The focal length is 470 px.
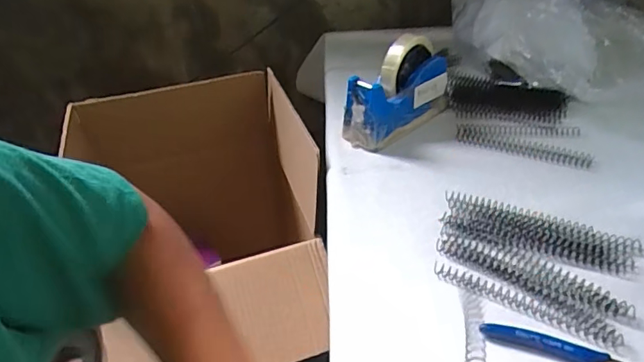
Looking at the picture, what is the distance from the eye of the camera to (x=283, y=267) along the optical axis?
0.637m

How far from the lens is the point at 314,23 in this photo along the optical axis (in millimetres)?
976

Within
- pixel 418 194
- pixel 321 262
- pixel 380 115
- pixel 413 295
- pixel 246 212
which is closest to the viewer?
pixel 413 295

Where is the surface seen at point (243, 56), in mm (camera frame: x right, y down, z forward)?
(-188, -298, 1108)

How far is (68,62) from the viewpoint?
1.078 meters

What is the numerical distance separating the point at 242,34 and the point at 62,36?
409 millimetres

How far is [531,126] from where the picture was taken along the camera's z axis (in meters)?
0.632

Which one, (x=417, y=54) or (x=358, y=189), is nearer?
(x=358, y=189)

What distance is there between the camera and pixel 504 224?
48.8 centimetres

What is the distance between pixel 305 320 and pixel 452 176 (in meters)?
0.263

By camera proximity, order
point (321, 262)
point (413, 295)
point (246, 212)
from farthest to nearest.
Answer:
1. point (246, 212)
2. point (321, 262)
3. point (413, 295)

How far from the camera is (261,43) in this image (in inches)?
40.88

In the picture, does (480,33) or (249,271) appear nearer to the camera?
(249,271)

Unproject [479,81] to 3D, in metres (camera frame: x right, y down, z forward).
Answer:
(0.244, -0.154, 0.730)

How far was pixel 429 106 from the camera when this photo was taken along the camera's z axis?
25.49 inches

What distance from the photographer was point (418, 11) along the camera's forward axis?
1032 millimetres

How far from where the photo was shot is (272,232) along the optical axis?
94.6cm

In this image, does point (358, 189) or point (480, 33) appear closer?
point (358, 189)

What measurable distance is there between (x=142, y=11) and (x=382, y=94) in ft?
2.282

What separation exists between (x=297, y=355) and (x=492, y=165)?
33.5 cm

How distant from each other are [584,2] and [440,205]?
0.328 metres

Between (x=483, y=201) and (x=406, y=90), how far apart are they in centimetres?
18.0

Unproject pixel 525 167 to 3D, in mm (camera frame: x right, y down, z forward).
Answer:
(242, -17, 569)
